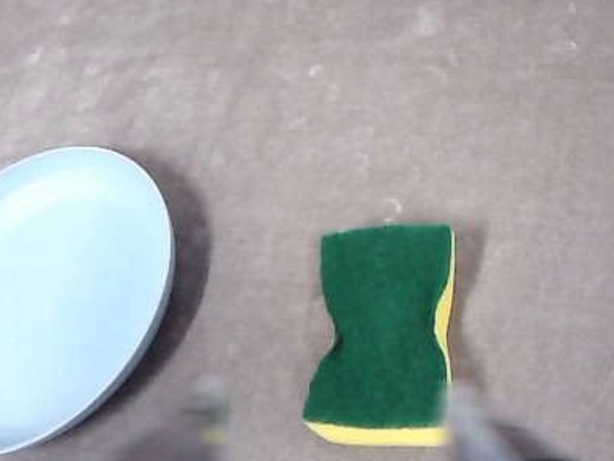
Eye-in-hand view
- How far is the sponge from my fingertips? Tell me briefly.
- My estimate: 19.4 cm.
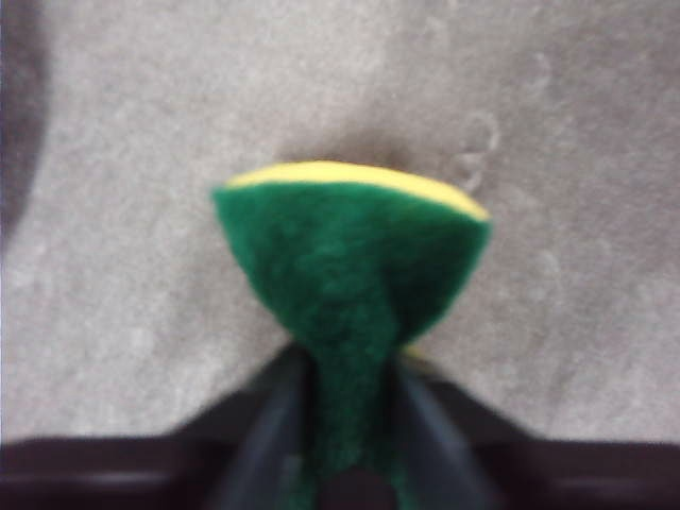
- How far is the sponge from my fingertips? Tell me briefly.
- My estimate: 3.0 cm.
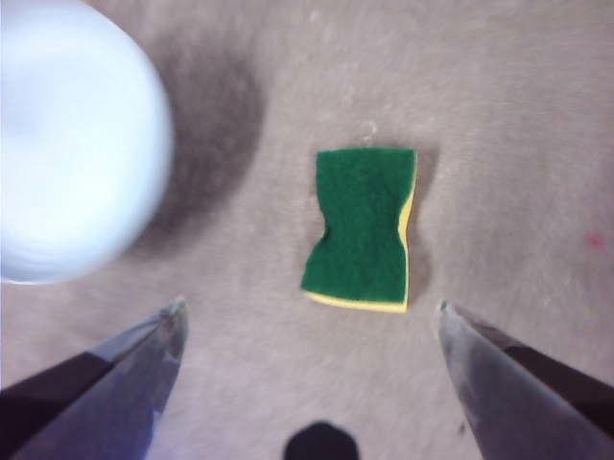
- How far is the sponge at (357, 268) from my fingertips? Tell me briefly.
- My estimate: 14.2 cm.
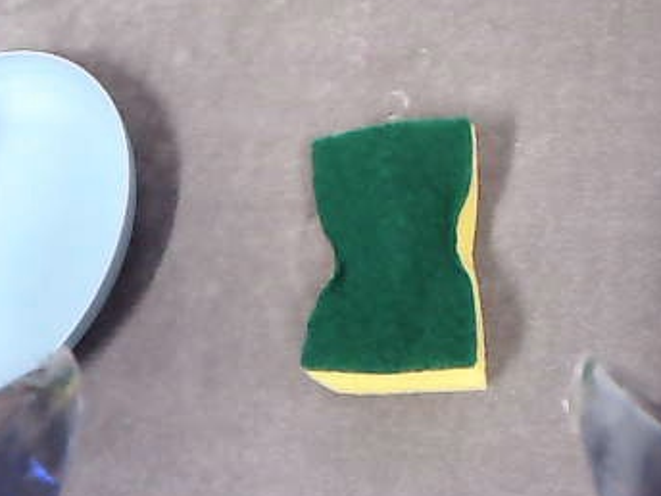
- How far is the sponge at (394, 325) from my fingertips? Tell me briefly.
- My estimate: 18.9 cm.
